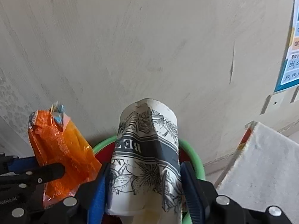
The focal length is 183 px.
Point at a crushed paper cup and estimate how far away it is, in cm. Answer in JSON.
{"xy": [147, 165], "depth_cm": 10.3}
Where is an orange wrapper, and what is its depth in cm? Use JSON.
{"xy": [58, 153], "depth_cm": 17.8}
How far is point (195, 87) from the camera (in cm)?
38.3
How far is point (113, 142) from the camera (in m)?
0.386
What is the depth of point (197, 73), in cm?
35.8
